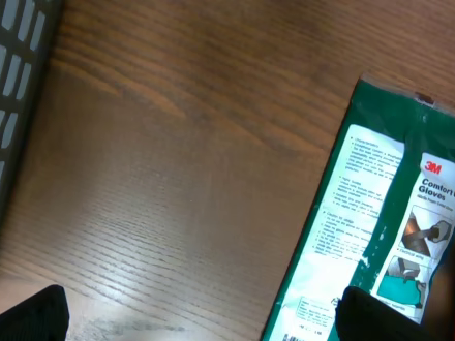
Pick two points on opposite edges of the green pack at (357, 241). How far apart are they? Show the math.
True size ≈ 12.2 cm
Opposite edges: (306, 222), (434, 270)
Size in pixels = √((434 - 306)² + (270 - 222)²) = 137 px
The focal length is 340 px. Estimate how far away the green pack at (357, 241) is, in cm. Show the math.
Depth = focal length · true size / size in pixels = 340 · 12.2 / 137 = 30.3 cm
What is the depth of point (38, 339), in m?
0.083
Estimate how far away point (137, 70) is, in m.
0.286
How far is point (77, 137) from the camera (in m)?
0.290
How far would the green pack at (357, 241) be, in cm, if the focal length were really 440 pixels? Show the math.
Depth = focal length · true size / size in pixels = 440 · 12.2 / 137 = 39.2 cm
